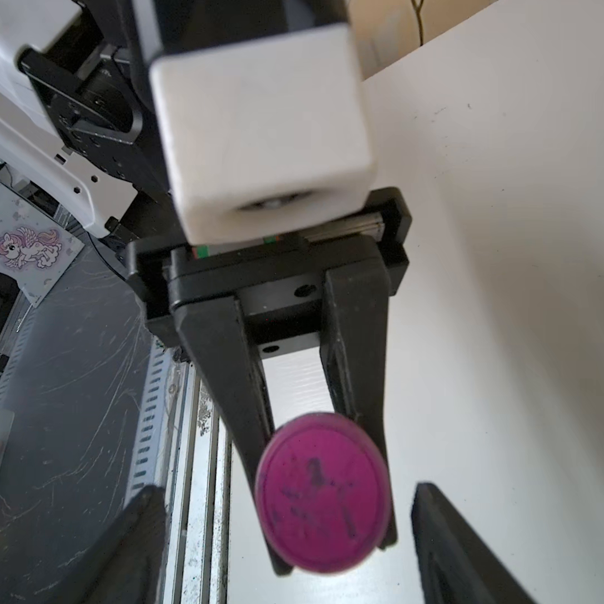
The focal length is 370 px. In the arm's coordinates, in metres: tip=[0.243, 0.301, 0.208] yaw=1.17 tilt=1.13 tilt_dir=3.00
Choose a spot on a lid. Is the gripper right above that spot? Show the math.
Lid: pixel (322, 494)
Spot straight below the gripper: (283, 510)
Offset right in the picture ≈ 0.011 m
Offset up in the picture ≈ 0.002 m
Picture right, in the arm's axes = (cos(yaw), sin(yaw)) = (cos(1.17), sin(1.17)) = (0.390, 0.921)
Picture up, in the arm's axes = (-sin(yaw), cos(yaw)) = (-0.921, 0.390)
Move = offset right × picture right + offset up × picture up = 0.011 × (0.390, 0.921) + 0.002 × (-0.921, 0.390) = (0.002, 0.011) m
New position = tip + move = (0.243, 0.301) + (0.002, 0.011) = (0.245, 0.312) m
Distance to move = √(0.002² + 0.011²) = 0.011 m
Lined up (within 0.02 m)? 0.011 < 0.02, so yes
